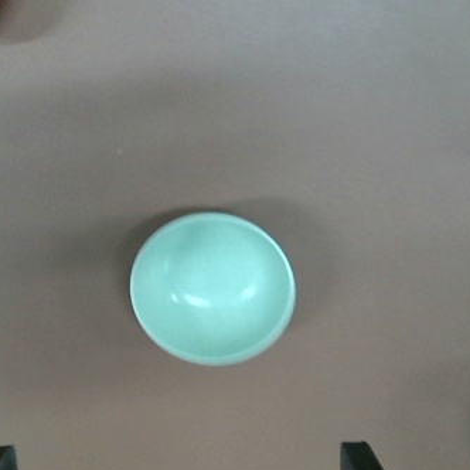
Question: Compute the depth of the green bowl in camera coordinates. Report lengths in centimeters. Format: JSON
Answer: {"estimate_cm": 50.0}

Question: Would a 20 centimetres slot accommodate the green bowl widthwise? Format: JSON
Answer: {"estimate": true}

